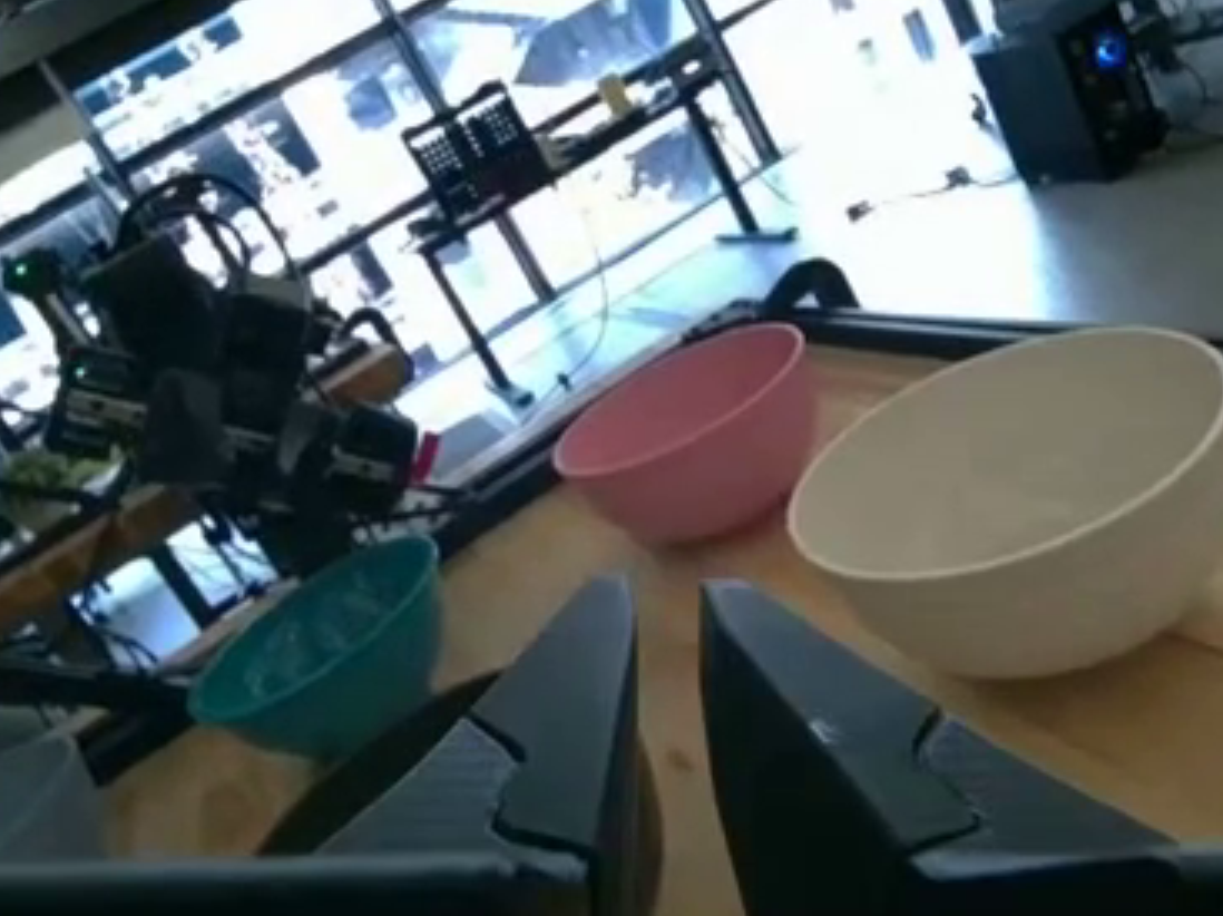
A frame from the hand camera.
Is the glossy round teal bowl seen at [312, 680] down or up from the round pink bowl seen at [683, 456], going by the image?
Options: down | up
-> down
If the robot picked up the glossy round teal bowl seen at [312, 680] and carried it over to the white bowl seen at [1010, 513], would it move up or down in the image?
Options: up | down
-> up
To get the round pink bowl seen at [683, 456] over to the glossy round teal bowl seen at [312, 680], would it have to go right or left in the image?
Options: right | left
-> left
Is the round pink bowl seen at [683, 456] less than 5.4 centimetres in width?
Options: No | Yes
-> No
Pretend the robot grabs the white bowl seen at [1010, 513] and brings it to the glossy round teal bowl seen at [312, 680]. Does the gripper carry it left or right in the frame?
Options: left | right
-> left
